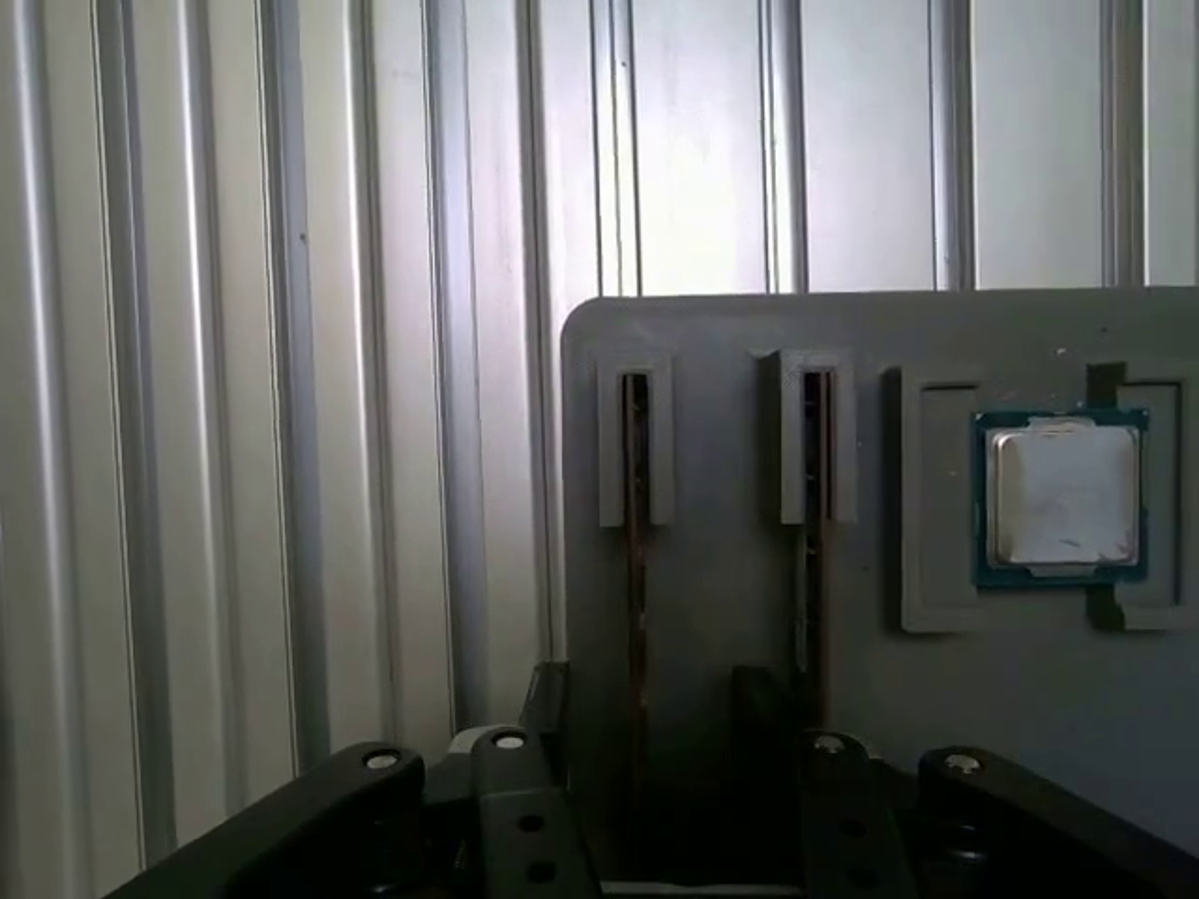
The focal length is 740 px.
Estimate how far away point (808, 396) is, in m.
0.146
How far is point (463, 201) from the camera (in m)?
0.174
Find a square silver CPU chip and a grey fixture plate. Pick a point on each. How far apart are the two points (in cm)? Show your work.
Square silver CPU chip: pixel (1063, 476), depth ≈ 15.3 cm
Grey fixture plate: pixel (1035, 675), depth ≈ 16.8 cm
Offset in the image plane ≈ 4.6 cm
Depth offset = 16.8 - 15.3 = 1.5 cm
Straight-line distance = √(offset in the image plane² + depth offset²) = √(4.6² + 1.5²) = 4.8 cm
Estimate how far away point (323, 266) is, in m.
0.176
